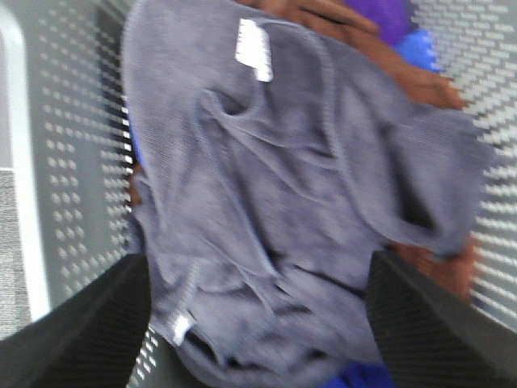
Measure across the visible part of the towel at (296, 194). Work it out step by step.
Physical span ≈ 22.9 cm
Endpoints: (140, 194), (479, 194)
Apparent span = 479 − 140 = 339 px
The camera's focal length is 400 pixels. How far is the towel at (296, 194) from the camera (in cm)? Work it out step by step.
Distance = focal length × physical span ÷ apparent span = 400 × 22.9 ÷ 339 = 27.0 cm
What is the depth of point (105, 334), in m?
0.089
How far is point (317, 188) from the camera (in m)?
0.279
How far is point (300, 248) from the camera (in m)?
0.281
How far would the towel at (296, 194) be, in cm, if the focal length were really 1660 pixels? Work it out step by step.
Distance = focal length × physical span ÷ apparent span = 1660 × 22.9 ÷ 339 = 112.1 cm
